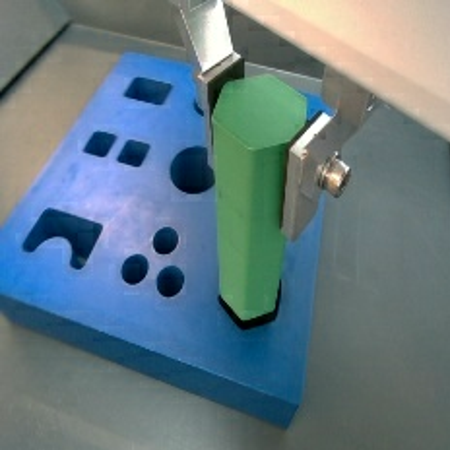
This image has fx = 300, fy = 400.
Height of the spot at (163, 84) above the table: 4.8 cm
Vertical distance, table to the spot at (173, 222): 4.9 cm
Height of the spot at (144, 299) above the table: 4.9 cm
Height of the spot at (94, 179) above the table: 4.9 cm
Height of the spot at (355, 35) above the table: 19.2 cm
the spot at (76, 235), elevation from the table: 3.0 cm
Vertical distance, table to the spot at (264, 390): 4.8 cm
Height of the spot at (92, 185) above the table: 4.9 cm
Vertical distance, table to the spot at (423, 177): 0.0 cm
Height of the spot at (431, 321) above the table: 0.0 cm
